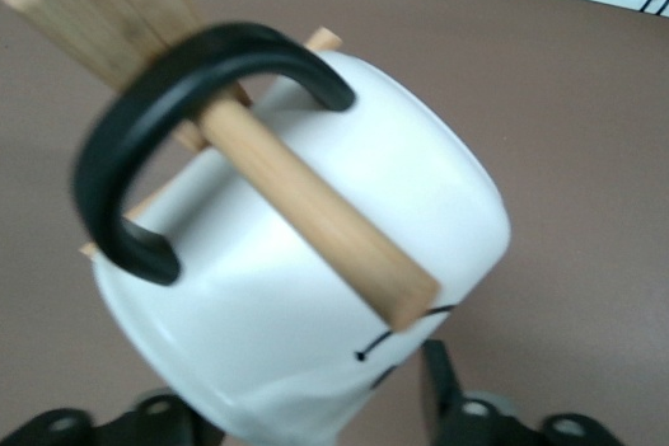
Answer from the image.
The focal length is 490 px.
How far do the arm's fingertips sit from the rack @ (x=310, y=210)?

99 mm.

